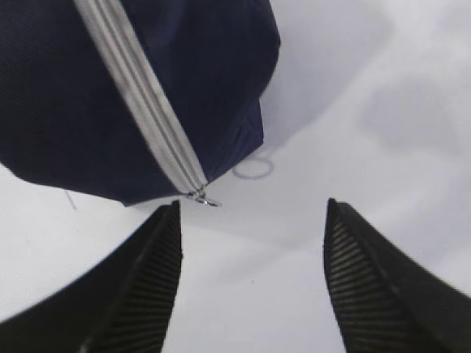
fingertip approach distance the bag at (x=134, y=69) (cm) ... 4.4
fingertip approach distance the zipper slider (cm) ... 18.7
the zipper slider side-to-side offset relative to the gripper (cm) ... 3.9 left
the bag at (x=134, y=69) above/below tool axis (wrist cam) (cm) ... 3.8 up
